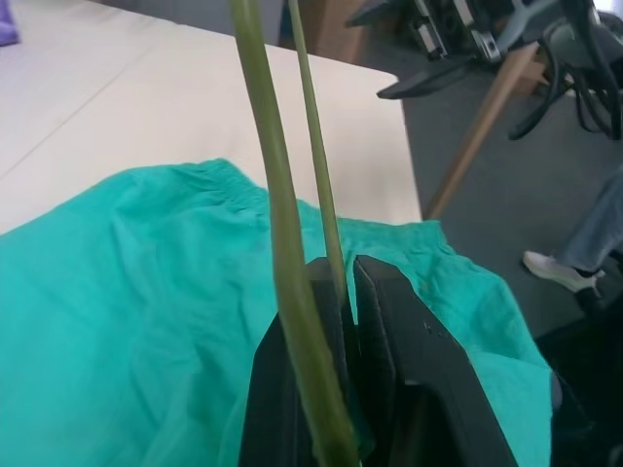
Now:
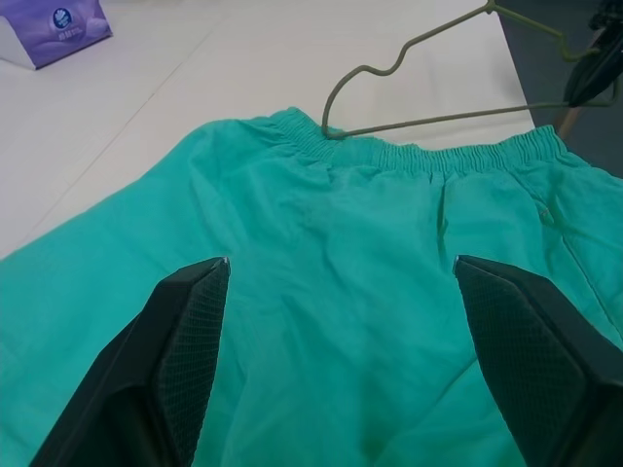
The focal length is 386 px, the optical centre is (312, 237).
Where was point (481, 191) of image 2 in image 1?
hidden
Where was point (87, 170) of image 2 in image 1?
out of view
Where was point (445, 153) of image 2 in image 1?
[353, 226]
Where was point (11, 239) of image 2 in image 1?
out of view
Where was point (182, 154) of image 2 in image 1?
[112, 196]
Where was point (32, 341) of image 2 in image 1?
out of view
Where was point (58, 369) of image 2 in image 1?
out of view
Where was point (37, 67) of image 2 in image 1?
out of view
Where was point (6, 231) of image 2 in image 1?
out of view
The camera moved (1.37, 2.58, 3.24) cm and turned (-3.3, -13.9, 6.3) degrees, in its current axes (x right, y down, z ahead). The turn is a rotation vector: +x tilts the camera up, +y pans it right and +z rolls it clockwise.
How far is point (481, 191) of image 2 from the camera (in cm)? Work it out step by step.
Same point in image 1: hidden, so can't triangulate
Estimated depth ≈ 24.3 cm
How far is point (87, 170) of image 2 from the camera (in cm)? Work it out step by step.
Same point in image 1: out of view, so can't triangulate
Estimated depth ≈ 30.9 cm
